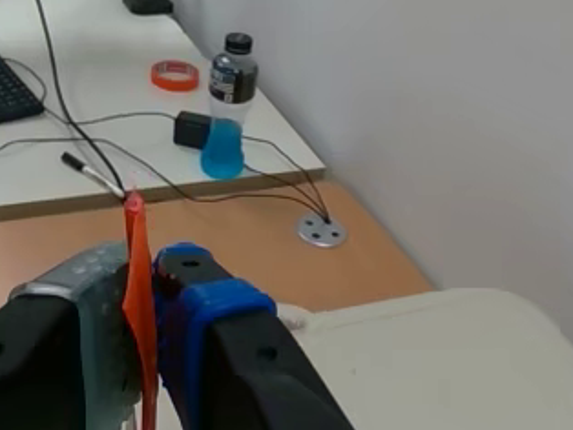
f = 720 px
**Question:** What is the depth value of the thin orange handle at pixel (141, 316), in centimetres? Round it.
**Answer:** roughly 11 cm

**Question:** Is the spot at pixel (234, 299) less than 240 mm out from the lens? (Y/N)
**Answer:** Y

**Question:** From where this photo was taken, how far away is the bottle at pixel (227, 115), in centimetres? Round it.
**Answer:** roughly 107 cm

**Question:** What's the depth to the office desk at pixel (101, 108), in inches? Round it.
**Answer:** roughly 48 in

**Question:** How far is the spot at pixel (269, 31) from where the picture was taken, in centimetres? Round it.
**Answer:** roughly 133 cm

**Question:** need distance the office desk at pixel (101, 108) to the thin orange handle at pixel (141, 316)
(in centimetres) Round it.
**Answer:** roughly 115 cm

